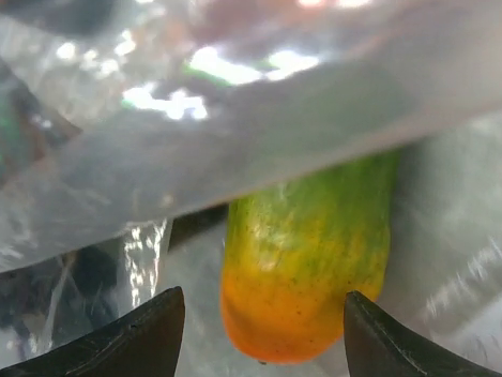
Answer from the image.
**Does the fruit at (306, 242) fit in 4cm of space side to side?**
no

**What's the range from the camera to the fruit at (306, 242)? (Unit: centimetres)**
14.8cm

